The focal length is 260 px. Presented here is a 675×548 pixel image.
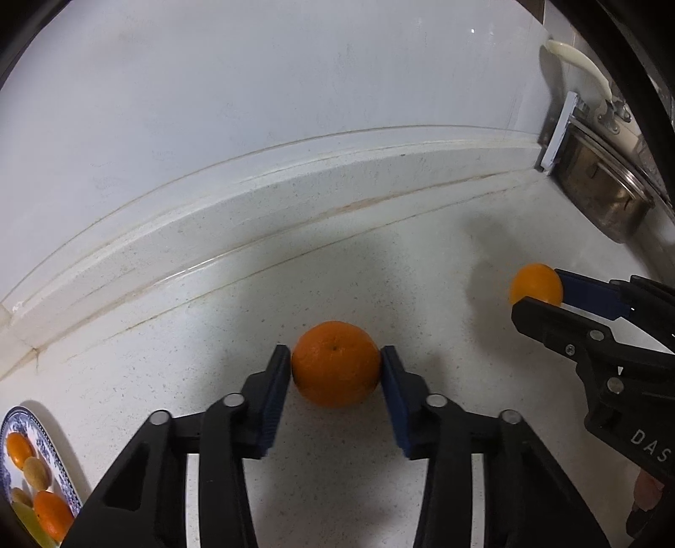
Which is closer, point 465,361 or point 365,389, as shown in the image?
point 365,389

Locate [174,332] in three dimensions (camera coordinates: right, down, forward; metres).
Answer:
(-0.101, 0.029, 0.139)

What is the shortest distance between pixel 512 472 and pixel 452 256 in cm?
16.1

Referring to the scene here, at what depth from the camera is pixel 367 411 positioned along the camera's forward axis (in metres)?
0.118

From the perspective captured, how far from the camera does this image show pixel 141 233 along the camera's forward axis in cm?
13.1

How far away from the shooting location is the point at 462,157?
21.9 centimetres

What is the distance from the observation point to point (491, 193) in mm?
241

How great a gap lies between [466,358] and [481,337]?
0.063 feet

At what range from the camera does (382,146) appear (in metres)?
0.182

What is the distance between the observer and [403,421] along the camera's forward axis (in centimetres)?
7.4

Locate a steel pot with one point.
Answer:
(603, 189)

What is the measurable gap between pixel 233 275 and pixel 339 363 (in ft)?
0.342

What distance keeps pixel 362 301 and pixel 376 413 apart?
67 mm

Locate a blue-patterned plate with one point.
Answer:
[63, 476]

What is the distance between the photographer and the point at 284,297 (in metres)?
0.157

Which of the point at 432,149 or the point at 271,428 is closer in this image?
the point at 271,428

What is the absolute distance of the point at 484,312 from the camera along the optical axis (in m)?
0.152

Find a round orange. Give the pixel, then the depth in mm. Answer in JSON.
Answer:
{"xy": [336, 363], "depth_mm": 98}

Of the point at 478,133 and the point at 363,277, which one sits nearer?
the point at 363,277

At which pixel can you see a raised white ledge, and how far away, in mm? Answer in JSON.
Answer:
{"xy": [295, 210], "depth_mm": 180}

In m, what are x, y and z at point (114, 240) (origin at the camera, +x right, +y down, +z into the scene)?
(-0.148, -0.031, 0.126)
